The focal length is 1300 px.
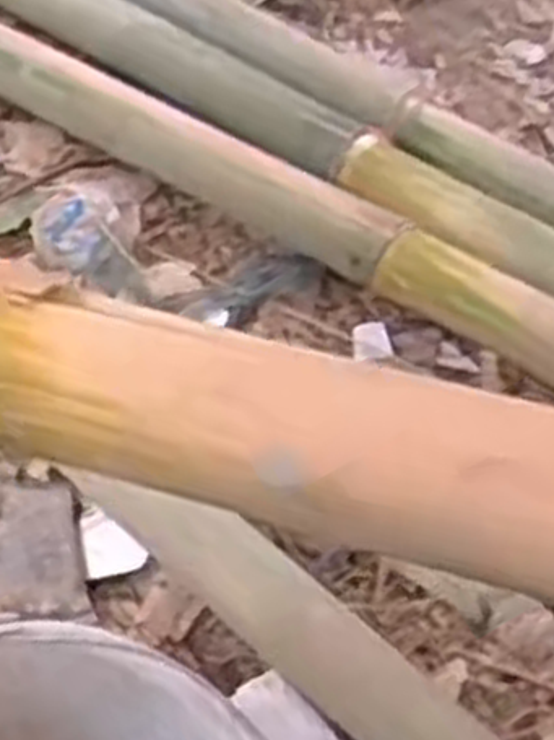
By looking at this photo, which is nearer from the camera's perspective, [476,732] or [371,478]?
[371,478]

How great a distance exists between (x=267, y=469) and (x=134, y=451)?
41mm

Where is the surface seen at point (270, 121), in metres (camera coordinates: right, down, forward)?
(-0.006, -0.206, 1.085)

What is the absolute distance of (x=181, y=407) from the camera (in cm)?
37.2

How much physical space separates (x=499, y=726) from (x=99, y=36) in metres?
0.684

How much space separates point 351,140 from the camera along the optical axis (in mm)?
1060

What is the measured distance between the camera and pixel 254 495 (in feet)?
1.234

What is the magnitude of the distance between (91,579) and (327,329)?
0.289 meters

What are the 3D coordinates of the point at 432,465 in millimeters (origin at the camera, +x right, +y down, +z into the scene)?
(42, 26, 360)

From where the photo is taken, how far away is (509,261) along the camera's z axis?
0.987 metres

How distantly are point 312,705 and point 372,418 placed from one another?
0.458m

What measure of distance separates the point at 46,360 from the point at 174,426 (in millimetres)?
44

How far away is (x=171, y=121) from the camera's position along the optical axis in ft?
3.429

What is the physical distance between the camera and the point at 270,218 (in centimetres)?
103.7

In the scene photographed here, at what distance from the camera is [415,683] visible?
2.518ft

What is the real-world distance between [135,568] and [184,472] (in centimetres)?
54.4

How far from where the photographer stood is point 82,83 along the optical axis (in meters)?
1.074

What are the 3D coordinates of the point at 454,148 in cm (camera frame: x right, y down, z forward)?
(14.1, -17.8, 107.0)

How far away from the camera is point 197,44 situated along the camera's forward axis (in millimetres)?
1137
